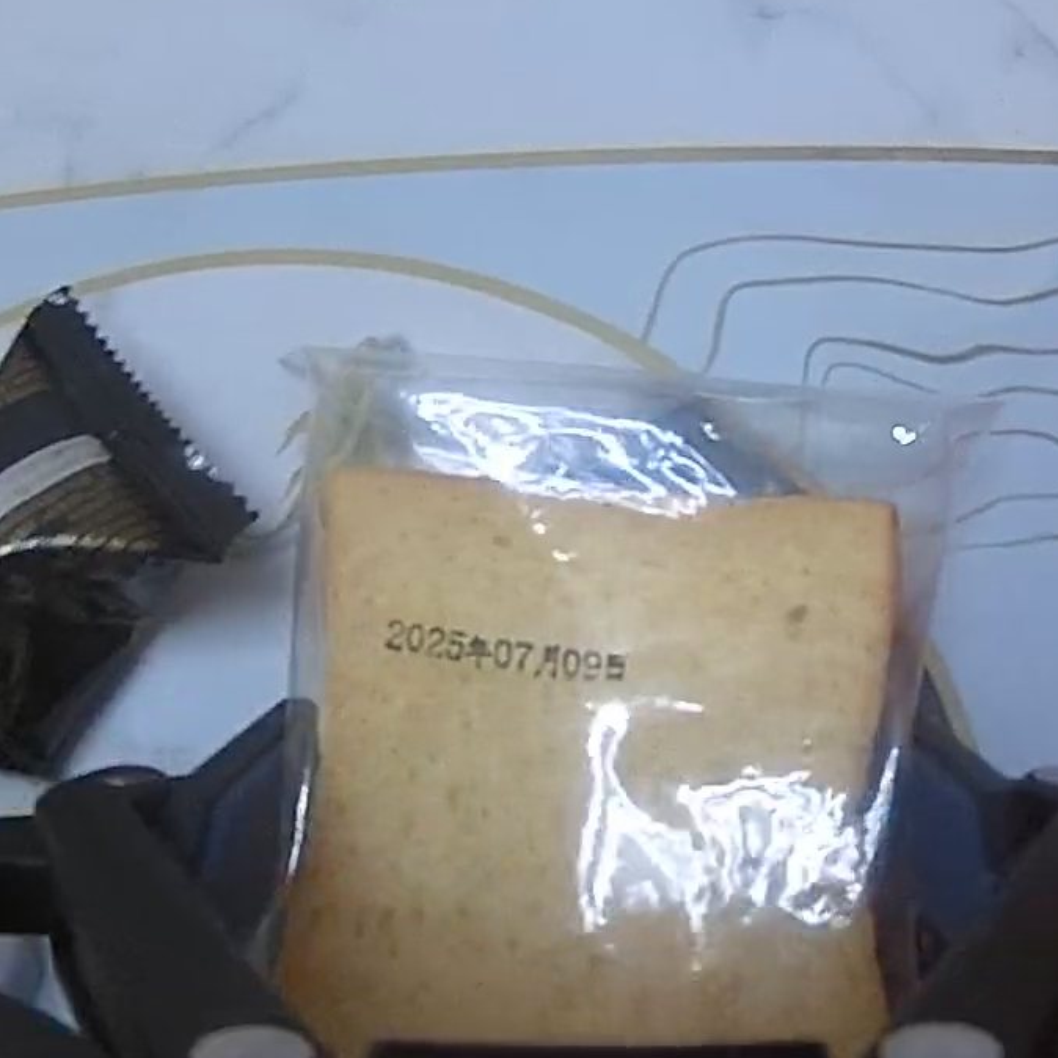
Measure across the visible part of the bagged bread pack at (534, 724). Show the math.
Real size ≈ 6.3 cm
Opposite edges: (317, 704), (896, 758)
Size in pixels = √((896 - 317)² + (758 - 704)²) = 582 px
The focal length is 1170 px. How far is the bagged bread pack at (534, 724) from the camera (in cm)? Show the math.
Distance = focal length × real size / size in pixels = 1170 × 6.3 / 582 = 12.7 cm
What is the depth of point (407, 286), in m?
0.206
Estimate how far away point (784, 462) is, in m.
0.146
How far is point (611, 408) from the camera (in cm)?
14.5
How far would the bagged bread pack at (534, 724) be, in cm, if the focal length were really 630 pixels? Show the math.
Distance = focal length × real size / size in pixels = 630 × 6.3 / 582 = 6.8 cm
